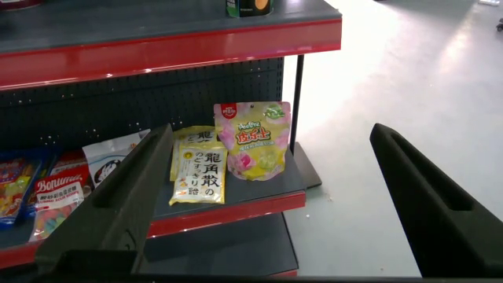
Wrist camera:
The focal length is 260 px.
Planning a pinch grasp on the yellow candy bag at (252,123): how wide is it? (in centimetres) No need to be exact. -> 15
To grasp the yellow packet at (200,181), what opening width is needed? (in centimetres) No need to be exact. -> 12
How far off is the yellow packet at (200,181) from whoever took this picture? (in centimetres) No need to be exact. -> 64
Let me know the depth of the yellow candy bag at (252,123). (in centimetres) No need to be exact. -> 58
